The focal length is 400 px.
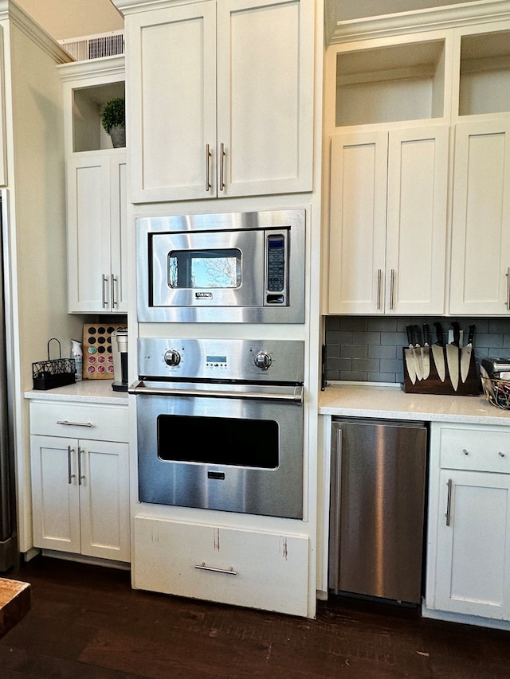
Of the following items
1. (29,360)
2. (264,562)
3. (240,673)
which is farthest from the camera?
(29,360)

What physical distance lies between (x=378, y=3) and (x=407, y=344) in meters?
1.94

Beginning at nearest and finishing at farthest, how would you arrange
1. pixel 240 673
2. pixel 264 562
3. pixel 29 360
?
pixel 240 673 → pixel 264 562 → pixel 29 360

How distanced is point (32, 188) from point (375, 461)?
219cm

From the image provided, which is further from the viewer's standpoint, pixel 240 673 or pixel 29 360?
pixel 29 360

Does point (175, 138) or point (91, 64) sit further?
point (91, 64)

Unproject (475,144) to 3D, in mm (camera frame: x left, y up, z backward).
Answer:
(-1035, 917, -1899)

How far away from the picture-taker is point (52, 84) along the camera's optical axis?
2.27m

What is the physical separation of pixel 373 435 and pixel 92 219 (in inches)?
75.6

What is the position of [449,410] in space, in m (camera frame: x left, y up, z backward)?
(-0.84, -0.31, -1.74)

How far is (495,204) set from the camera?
6.26ft

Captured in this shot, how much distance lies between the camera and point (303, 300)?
5.55 feet

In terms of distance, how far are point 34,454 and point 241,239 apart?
1548 mm

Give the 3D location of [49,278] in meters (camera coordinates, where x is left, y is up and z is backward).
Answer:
(1.16, 0.35, -2.27)

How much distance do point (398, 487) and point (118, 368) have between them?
152 cm

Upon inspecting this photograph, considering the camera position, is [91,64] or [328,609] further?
[91,64]

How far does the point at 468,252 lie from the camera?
6.38 feet

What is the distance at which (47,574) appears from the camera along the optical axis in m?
2.08

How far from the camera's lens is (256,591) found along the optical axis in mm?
1786

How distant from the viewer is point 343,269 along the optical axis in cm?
208

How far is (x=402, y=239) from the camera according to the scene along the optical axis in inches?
78.9

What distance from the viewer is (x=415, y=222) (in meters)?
1.98

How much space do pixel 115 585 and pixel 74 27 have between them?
138 inches
